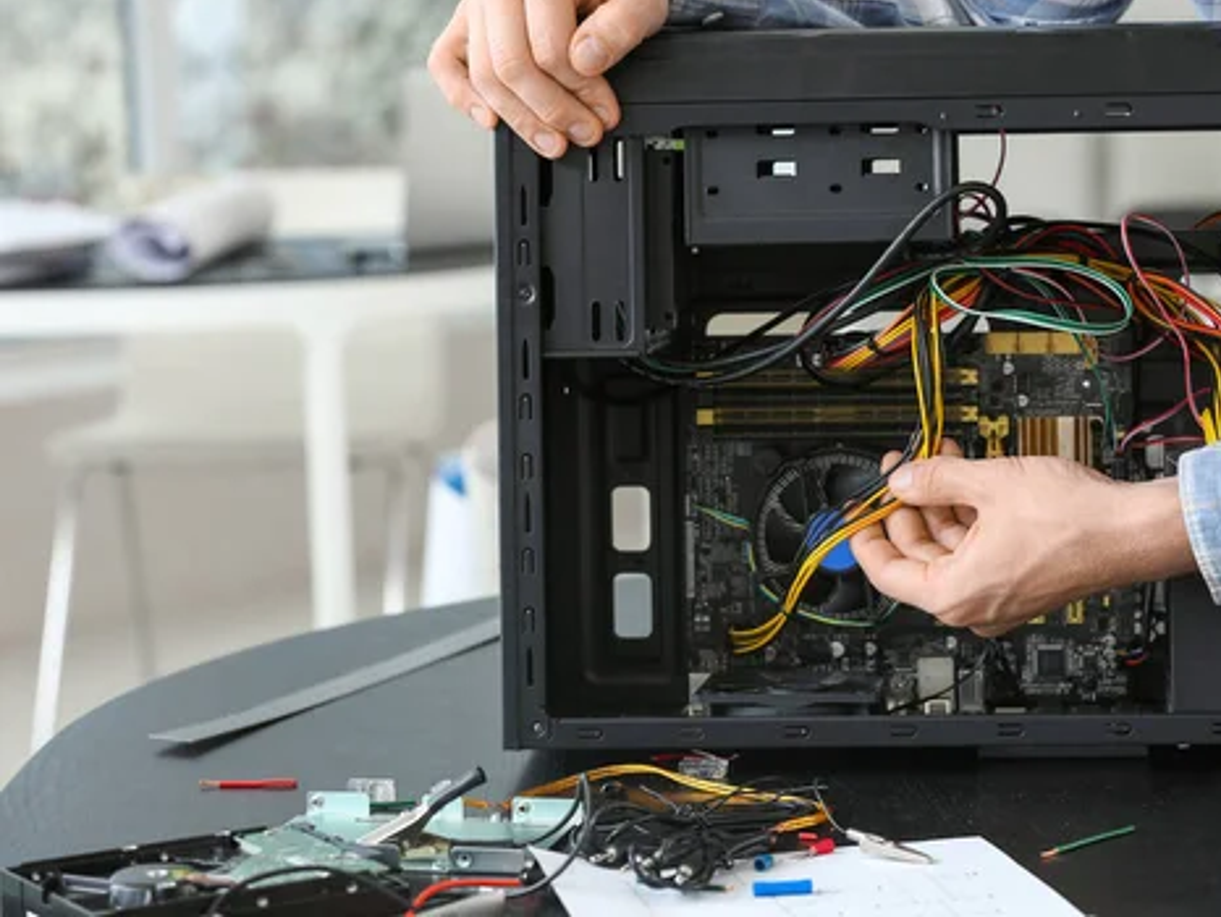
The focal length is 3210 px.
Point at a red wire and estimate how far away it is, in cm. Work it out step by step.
Position in the image: (1159, 302)
Edges: (1135, 216), (1203, 428)
Size in pixels = √((1203 − 1135)² + (428 − 216)²) = 223 px
Real size ≈ 10.7 cm
Distance = focal length × real size ÷ size in pixels = 3210 × 10.7 ÷ 223 = 154.0 cm
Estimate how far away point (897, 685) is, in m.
1.601
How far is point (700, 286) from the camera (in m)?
1.633
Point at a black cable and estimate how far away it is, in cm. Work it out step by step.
Position in the image: (829, 315)
Edges: (677, 383), (996, 189)
Size in pixels = √((996 − 677)² + (383 − 189)²) = 373 px
Real size ≈ 18.2 cm
Distance = focal length × real size ÷ size in pixels = 3210 × 18.2 ÷ 373 = 156.6 cm
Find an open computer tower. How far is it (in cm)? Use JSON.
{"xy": [797, 441], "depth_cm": 159.6}
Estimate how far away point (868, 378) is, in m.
1.582
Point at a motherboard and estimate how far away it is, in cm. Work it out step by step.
Position in the image: (837, 611)
Edges: (690, 548), (1156, 590)
Size in pixels = √((1156 − 690)² + (590 − 548)²) = 468 px
Real size ≈ 23.2 cm
Distance = focal length × real size ÷ size in pixels = 3210 × 23.2 ÷ 468 = 159.1 cm
